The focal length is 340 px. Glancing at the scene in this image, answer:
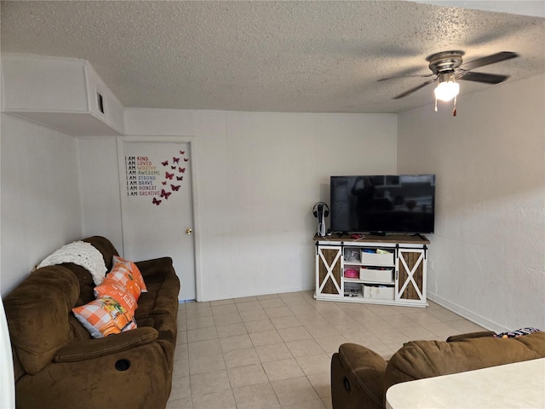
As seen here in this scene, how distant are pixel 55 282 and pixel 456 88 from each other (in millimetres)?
2815

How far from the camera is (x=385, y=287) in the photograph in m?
4.06

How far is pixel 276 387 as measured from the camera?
2.52 metres

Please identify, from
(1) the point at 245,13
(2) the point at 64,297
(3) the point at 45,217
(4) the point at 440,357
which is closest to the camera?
(4) the point at 440,357

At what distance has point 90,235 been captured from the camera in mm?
3855

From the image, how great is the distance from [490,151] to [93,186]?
4181 mm

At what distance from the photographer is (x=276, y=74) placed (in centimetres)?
272

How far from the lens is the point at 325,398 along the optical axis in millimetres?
2389

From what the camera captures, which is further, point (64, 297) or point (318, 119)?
point (318, 119)

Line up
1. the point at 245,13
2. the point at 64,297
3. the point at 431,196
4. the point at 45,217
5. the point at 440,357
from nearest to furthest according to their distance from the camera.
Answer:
the point at 440,357 → the point at 245,13 → the point at 64,297 → the point at 45,217 → the point at 431,196

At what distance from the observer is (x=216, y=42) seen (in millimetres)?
2031

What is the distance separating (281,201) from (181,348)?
2.11 m

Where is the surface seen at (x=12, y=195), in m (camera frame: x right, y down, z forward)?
(-1.70, -0.06, 2.21)

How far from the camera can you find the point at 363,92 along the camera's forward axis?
338cm

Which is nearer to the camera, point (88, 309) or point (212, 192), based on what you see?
point (88, 309)

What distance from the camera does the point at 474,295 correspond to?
3492 mm

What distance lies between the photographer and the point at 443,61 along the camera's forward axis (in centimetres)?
227

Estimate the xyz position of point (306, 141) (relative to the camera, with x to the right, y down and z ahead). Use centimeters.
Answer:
(44, -82, 443)

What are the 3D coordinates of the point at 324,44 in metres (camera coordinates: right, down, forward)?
(0.32, -1.00, 2.11)

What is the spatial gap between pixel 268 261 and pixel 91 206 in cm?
222

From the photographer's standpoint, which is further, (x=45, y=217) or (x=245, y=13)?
(x=45, y=217)

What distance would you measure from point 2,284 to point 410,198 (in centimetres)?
382

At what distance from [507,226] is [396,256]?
1.19 metres
